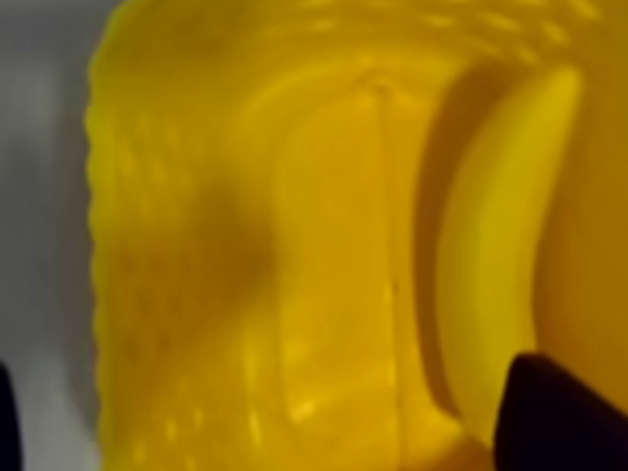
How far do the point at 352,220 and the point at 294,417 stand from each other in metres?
0.081

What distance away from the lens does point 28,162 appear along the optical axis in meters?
0.359

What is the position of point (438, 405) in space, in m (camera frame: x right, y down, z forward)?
(0.050, 0.067, 0.313)

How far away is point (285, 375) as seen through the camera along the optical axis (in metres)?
0.316

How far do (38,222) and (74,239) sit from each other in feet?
0.066

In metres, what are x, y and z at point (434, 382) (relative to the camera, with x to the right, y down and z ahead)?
(0.048, 0.058, 0.315)

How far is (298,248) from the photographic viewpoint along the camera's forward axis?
1.062 ft

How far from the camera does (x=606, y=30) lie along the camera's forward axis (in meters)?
0.267

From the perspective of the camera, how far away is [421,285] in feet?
1.054

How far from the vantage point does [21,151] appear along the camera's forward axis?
35.9 centimetres

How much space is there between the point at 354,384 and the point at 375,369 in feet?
0.033

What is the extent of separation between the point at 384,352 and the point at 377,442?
3.6 centimetres

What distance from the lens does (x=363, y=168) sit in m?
0.327

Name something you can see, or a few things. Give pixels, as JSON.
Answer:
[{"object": "yellow basket", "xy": [172, 195]}, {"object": "banana", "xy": [503, 248]}]

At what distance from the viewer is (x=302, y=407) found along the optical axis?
314 mm
